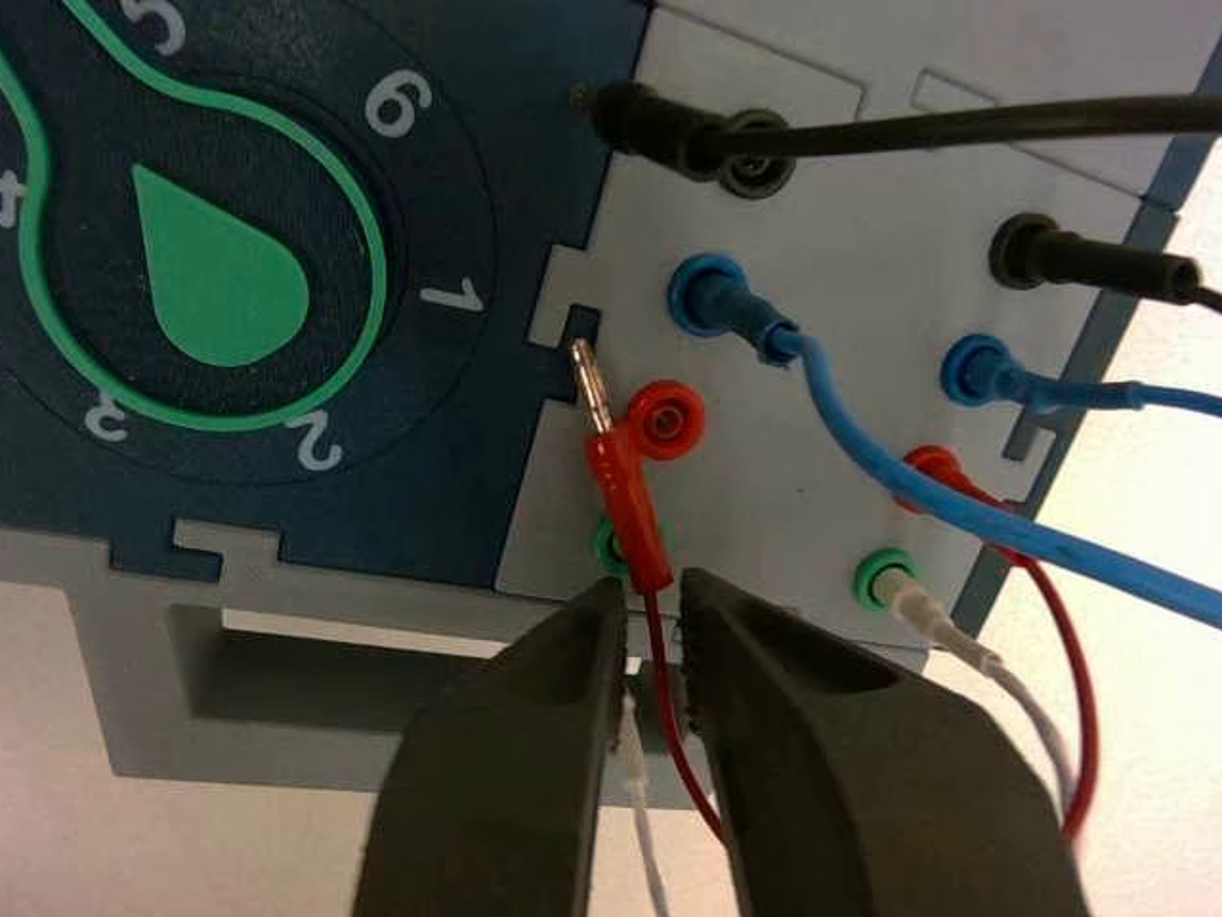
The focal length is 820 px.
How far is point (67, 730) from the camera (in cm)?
22.8
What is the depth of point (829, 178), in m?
0.133
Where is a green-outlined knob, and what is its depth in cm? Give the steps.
Position in the image: (214, 266)
Edges: (18, 237), (339, 154)
Apparent size = sqrt((339 - 18)^2 + (237 - 154)^2) = 332 px
Physical size ≈ 3.7 cm
Depth = focal length * physical size / apparent size = 820 * 3.7 / 332 = 9.1 cm
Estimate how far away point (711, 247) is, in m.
0.132
